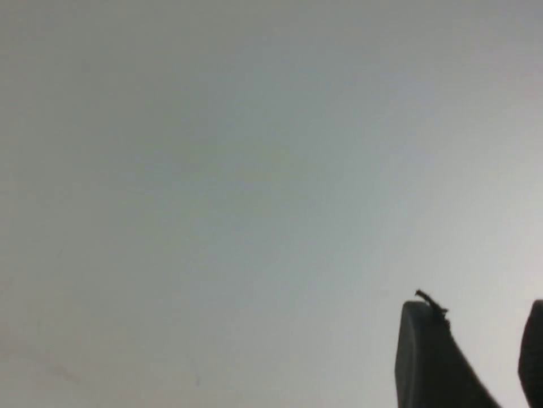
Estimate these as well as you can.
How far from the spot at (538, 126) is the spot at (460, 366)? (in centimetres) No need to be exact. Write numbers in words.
Twenty-five centimetres.
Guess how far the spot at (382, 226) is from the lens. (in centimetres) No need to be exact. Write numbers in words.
Twenty-nine centimetres.
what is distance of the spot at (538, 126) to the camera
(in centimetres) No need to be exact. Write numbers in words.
Twenty-nine centimetres.
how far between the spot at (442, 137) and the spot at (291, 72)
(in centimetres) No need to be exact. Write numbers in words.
Nine centimetres.
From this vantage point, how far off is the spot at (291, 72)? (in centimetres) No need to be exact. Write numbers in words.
Twenty-seven centimetres.
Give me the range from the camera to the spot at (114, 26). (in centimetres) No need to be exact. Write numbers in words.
Twenty-five centimetres.
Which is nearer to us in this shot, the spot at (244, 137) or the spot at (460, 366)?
The spot at (460, 366).
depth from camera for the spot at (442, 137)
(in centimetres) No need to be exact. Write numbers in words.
Twenty-nine centimetres.
